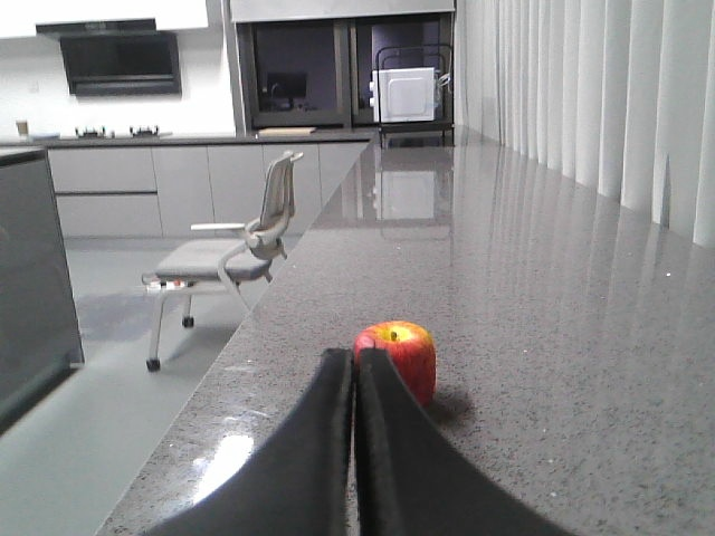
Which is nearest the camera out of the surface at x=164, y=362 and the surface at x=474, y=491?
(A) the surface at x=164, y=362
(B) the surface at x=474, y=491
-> (B) the surface at x=474, y=491
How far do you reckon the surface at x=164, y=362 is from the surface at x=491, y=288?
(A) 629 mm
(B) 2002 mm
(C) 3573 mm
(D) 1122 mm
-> (B) 2002 mm
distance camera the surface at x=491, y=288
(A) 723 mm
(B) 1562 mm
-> (A) 723 mm
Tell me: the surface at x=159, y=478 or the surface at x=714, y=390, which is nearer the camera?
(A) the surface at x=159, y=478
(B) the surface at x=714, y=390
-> (A) the surface at x=159, y=478
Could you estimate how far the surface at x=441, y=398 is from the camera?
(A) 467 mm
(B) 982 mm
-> (A) 467 mm
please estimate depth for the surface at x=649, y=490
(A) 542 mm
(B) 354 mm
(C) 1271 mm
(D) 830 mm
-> (B) 354 mm
